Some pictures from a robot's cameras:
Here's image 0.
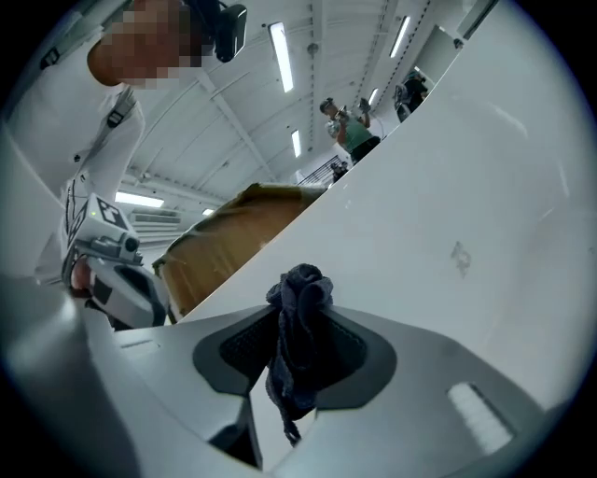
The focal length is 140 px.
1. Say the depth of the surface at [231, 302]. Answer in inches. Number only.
7.0
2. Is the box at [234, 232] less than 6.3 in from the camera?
No.
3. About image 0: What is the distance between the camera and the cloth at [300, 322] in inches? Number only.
3.5
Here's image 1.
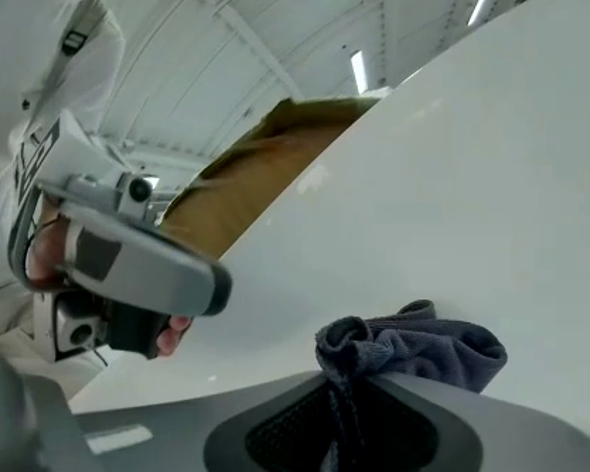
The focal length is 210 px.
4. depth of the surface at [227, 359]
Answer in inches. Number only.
8.4
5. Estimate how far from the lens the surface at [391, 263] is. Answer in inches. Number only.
6.3
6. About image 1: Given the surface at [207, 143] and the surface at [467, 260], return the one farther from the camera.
surface at [207, 143]
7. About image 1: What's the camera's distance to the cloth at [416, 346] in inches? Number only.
3.3
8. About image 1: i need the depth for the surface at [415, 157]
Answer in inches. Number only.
6.2
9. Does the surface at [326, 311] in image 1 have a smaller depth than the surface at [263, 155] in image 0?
Yes.
